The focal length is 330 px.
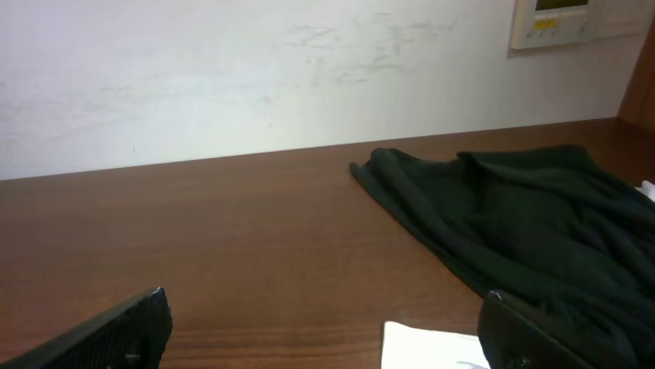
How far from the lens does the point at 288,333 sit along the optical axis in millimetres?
284

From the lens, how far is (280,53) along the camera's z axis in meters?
0.546

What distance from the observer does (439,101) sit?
23.35 inches

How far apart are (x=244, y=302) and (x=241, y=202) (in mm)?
189

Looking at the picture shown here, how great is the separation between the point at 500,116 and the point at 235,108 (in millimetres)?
483

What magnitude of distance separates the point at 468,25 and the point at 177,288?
564 mm

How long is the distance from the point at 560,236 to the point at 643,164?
0.998 ft

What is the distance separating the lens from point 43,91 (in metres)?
0.562

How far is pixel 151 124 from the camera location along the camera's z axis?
0.596 m

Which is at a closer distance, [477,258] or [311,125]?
[477,258]

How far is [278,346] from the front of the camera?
0.274 m

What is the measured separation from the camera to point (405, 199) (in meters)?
0.419

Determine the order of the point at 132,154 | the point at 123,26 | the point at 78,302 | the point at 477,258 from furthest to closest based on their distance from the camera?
1. the point at 132,154
2. the point at 123,26
3. the point at 78,302
4. the point at 477,258

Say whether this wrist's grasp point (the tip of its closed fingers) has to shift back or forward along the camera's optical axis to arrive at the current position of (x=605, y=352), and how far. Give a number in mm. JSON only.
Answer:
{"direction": "back", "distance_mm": 35}

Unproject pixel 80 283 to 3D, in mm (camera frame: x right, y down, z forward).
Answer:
(-271, 111, 365)

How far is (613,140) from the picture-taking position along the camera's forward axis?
1.743 feet

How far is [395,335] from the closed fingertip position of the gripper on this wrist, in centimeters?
20.7

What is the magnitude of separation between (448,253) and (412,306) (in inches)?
2.94

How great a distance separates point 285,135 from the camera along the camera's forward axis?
24.23 inches

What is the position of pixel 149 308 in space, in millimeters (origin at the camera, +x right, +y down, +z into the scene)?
(-45, 32, 84)

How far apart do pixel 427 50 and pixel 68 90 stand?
0.613 meters

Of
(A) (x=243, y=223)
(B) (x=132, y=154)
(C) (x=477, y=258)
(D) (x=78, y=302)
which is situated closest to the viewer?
(C) (x=477, y=258)

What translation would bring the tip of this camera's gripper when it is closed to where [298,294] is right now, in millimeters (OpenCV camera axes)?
(-25, 73, 227)

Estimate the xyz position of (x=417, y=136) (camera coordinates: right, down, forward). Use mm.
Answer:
(174, -87, 624)

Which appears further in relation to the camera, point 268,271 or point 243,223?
point 243,223

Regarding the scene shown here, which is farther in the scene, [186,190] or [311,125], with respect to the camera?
[311,125]

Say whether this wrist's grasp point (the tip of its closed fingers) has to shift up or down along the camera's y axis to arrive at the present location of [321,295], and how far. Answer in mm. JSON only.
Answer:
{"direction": "down", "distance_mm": 72}
